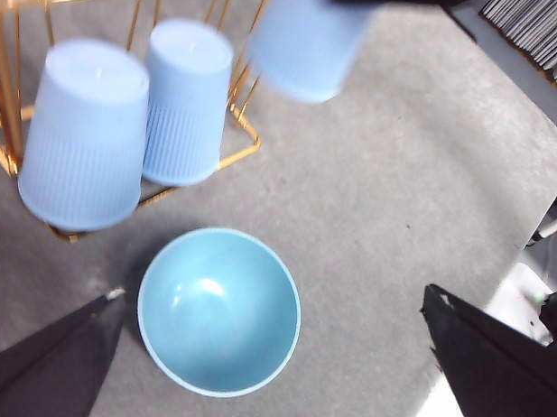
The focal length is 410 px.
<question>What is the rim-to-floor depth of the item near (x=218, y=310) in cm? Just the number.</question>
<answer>5</answer>
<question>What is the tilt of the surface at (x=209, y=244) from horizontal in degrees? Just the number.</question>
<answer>69</answer>
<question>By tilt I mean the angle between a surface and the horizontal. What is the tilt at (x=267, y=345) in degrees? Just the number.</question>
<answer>62</answer>
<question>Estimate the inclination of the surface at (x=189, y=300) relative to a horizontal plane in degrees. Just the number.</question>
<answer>11</answer>
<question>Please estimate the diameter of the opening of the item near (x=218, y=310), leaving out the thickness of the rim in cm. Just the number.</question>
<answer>11</answer>
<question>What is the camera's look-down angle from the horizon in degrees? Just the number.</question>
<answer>52</answer>
